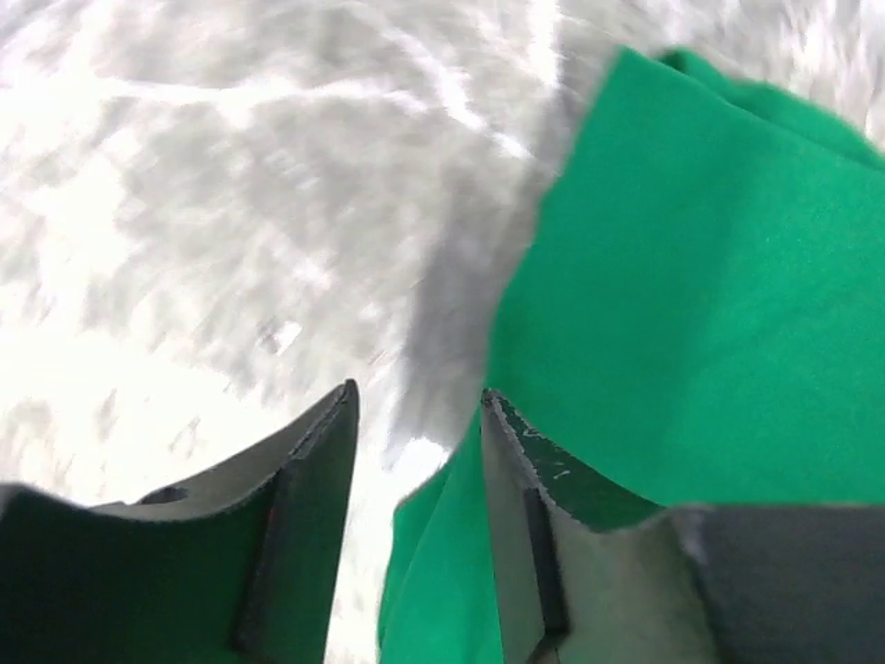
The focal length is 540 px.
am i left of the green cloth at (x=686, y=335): Yes
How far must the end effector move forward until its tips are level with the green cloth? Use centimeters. 2.6 centimetres
